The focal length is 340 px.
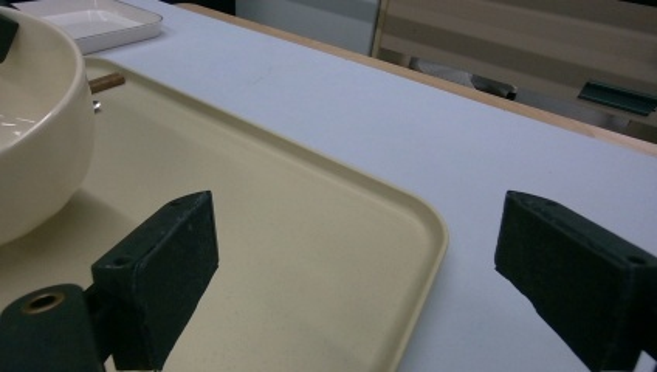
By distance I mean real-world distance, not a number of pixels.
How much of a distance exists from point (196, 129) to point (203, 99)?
0.105ft

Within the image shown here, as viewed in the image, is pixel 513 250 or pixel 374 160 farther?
pixel 374 160

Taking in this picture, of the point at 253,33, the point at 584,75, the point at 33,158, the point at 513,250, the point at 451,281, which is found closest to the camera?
the point at 513,250

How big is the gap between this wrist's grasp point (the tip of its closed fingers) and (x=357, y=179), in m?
0.122

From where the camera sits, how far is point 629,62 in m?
1.087

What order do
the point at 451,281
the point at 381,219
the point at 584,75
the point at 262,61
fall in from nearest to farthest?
the point at 451,281 < the point at 381,219 < the point at 262,61 < the point at 584,75

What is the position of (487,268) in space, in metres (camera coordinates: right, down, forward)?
(0.093, 0.049, 0.196)

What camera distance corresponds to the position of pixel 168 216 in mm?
79

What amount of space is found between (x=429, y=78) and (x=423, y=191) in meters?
0.290

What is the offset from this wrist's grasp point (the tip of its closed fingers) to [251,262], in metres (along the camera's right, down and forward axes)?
(-0.049, 0.034, 0.067)

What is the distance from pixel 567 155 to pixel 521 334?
0.215 metres

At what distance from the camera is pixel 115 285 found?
6.0cm

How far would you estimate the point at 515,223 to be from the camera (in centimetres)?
8.3

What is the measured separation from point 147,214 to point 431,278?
16.3 cm

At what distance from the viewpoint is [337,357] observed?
14.6 cm

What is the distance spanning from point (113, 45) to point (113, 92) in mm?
125

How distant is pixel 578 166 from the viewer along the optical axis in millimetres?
296

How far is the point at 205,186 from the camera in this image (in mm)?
221

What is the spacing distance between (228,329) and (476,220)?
0.169 metres

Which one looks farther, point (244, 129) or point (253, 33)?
point (253, 33)

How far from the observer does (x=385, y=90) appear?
1.231 ft

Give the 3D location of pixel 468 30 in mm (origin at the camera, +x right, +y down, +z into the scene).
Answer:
(533, -589, 1267)

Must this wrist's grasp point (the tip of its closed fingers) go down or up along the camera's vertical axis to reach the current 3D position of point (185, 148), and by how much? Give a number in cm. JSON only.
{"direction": "up", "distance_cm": 3.5}

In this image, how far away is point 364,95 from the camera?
36.0 centimetres

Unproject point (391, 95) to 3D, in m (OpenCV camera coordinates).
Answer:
(0.069, -0.099, 0.367)

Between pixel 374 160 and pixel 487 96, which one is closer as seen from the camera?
pixel 374 160

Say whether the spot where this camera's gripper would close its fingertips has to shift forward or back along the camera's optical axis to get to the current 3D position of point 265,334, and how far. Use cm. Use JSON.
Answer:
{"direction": "forward", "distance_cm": 3.8}
